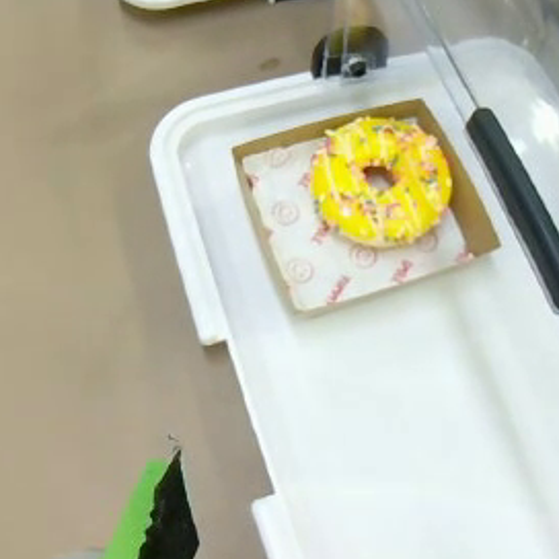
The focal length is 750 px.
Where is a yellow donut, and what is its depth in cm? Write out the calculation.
Location: (379, 216)
Opposite edges: (311, 181), (451, 181)
Size in pixels = 451 − 311 = 140 px
Actual size ≈ 9.3 cm
Distance from the camera = focal length × actual size / size in pixels = 750 × 9.3 / 140 = 49.8 cm
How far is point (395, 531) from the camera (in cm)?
41.7
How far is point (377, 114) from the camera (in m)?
0.515
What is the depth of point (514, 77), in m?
0.356
